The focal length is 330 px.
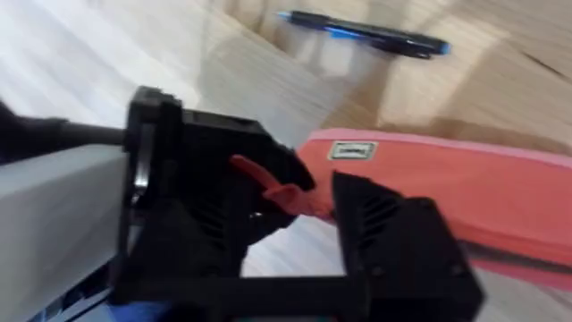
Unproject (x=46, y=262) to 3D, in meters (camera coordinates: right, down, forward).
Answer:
(-0.092, 0.040, 0.123)

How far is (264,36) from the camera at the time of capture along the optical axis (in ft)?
1.007

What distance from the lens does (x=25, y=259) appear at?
112mm

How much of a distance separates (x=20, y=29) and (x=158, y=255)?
0.577 meters

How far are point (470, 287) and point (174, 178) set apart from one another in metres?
0.141

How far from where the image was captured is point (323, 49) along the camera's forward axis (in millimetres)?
284

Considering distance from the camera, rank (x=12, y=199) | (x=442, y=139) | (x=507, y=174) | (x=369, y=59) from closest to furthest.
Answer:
(x=12, y=199) → (x=507, y=174) → (x=442, y=139) → (x=369, y=59)

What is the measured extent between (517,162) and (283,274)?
277 mm

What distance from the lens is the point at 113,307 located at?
9.5 centimetres

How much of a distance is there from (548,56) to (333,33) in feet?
0.488

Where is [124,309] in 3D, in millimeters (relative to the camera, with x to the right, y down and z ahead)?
(-49, 46, 97)

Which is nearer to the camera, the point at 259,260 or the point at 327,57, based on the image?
the point at 327,57

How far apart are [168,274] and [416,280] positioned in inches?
3.28

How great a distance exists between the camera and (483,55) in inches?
9.07

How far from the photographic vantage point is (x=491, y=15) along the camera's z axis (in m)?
0.221

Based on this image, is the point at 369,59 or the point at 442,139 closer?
the point at 442,139

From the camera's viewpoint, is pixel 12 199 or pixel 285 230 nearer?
pixel 12 199

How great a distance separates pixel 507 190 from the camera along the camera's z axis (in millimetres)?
195

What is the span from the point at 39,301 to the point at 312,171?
0.595 feet

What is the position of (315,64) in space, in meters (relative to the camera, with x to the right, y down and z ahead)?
(0.022, -0.082, 0.292)

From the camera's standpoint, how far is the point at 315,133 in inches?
11.71

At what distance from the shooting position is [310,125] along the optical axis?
12.33 inches

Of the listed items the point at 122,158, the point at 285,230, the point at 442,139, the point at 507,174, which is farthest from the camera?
the point at 285,230
